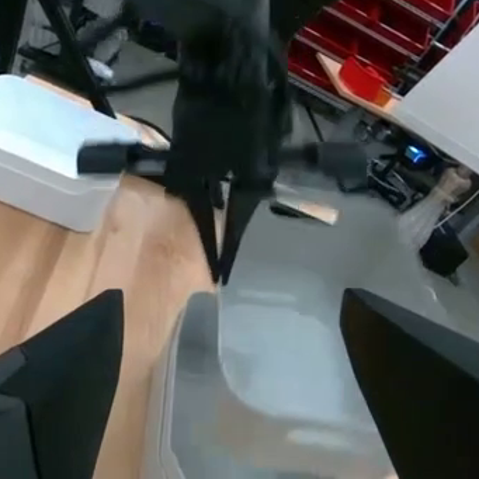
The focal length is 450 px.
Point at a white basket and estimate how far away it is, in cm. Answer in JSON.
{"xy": [25, 128], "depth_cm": 52.5}
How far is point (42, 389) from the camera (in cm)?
6.2
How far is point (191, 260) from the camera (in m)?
0.63
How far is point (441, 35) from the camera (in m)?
3.97
